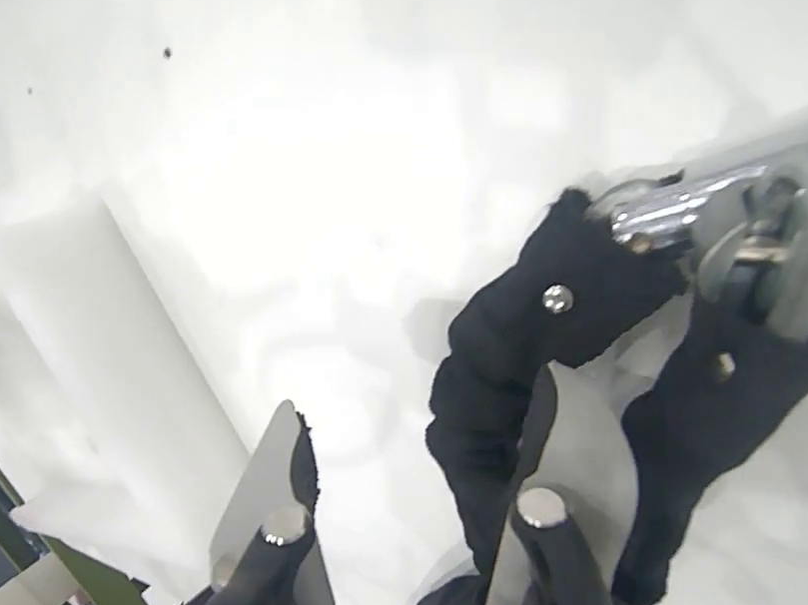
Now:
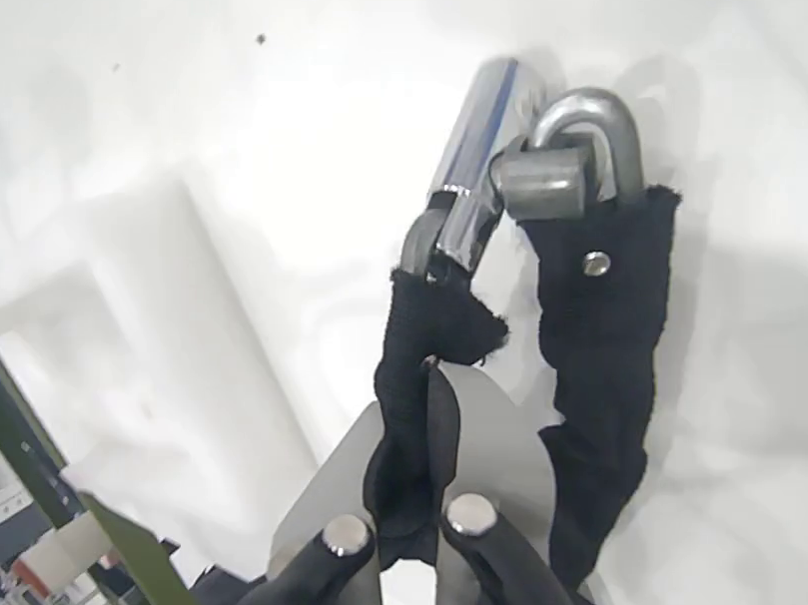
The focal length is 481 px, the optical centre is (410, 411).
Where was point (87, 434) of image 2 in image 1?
[36, 473]
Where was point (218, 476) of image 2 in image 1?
[160, 511]
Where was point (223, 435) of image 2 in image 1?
[163, 468]
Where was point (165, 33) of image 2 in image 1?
[73, 51]
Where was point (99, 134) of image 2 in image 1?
[19, 159]
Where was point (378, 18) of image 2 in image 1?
[280, 21]
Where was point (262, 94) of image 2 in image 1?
[174, 108]
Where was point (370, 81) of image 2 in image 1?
[279, 88]
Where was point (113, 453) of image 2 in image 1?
[63, 491]
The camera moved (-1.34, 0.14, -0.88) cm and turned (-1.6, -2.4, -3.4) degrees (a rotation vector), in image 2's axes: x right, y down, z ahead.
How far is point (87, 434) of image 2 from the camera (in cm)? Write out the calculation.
In image 1: (36, 473)
Lens distortion: too large to triangulate
Depth by eye ≈ 37.9 cm
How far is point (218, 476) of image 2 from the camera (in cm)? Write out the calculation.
In image 1: (160, 511)
Lens distortion: small
Without the rotation = (160, 511) rotated by (1.6, 2.4, 3.4) degrees = (181, 481)
Shift in x = 181 - 218 = -37 px
Pixels from centre = 181 - 410 = -229 px
Depth = (focal length · move right - pixels from centre · move ahead) / shift = (481 · (-1.34) - (-229) · (-0.88)) / (-37) = (-644.54 - 201.52) / (-37) = -846.06 / (-37) = 22.9 cm
